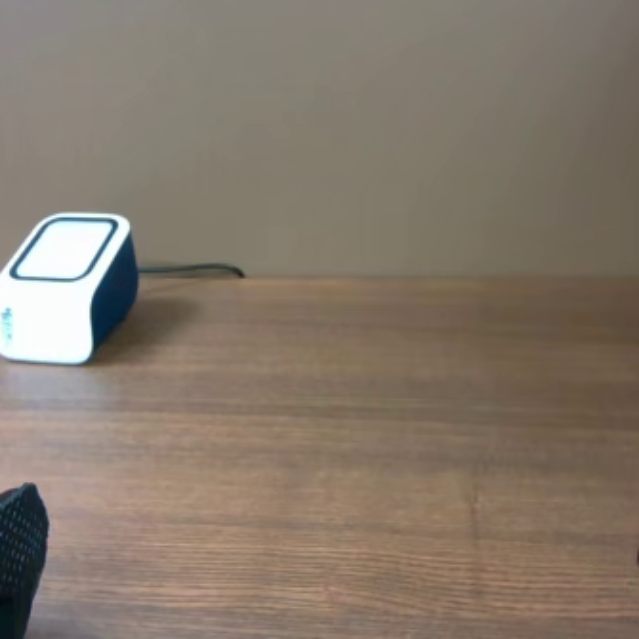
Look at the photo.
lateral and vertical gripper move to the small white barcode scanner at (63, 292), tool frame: left 8.6 inches, then down 5.0 inches
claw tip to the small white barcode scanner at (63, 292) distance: 17.4 inches
